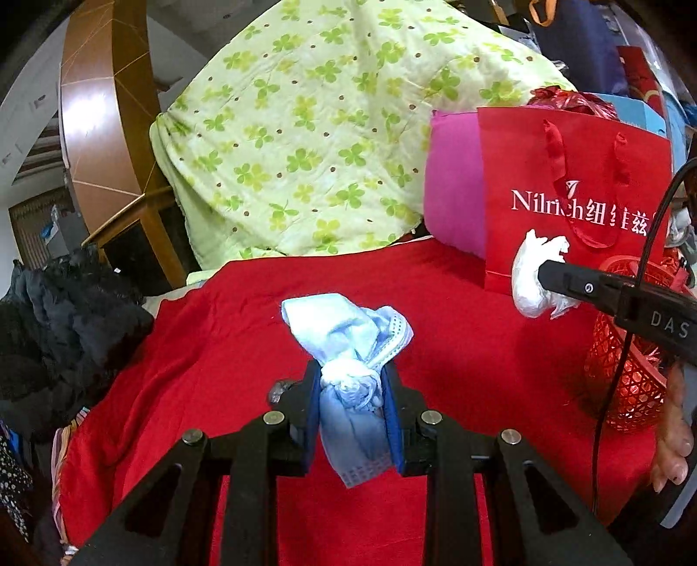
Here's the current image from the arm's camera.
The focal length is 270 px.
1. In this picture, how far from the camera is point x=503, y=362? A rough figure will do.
0.33m.
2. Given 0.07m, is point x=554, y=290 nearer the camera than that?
No.
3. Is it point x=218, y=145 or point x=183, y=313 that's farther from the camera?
Point x=218, y=145.
